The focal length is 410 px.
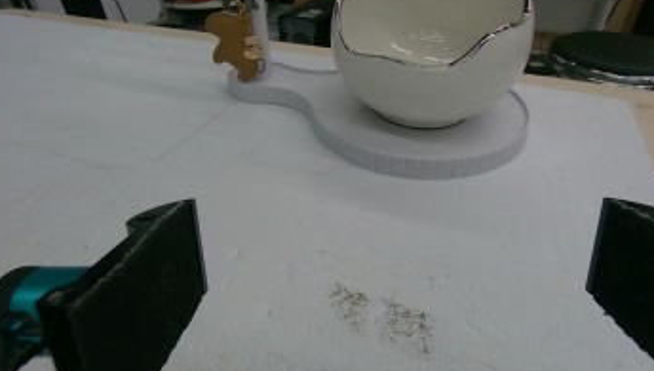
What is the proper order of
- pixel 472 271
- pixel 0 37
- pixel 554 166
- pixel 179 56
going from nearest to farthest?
pixel 472 271, pixel 554 166, pixel 179 56, pixel 0 37

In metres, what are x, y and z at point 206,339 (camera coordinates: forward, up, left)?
(0.179, -0.067, 0.052)

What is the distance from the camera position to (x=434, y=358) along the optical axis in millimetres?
167

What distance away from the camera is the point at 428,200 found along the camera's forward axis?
0.819 feet

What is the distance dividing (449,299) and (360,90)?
0.149 m

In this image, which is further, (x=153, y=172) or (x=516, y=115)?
(x=516, y=115)

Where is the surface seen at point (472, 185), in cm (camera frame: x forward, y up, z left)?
(26.1, 0.0, -9.4)

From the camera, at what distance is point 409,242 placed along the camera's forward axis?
222 millimetres

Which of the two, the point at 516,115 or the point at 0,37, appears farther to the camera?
the point at 0,37

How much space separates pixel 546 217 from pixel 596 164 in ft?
0.262

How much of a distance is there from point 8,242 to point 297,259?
0.158 metres

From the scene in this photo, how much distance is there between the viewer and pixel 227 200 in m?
0.255

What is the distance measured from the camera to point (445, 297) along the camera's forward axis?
0.192 m

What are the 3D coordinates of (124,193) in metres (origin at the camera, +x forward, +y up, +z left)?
(0.264, -0.005, 0.126)

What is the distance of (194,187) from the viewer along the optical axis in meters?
0.267

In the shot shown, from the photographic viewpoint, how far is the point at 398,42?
32.7 centimetres

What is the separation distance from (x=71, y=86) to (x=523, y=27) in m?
0.386

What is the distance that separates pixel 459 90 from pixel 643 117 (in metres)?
0.244

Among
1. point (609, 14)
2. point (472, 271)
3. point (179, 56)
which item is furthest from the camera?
point (609, 14)

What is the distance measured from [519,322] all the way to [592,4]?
6.075 ft

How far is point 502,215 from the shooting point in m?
0.237

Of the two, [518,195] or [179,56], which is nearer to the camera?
[518,195]

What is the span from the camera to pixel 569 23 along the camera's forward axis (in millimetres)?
1634
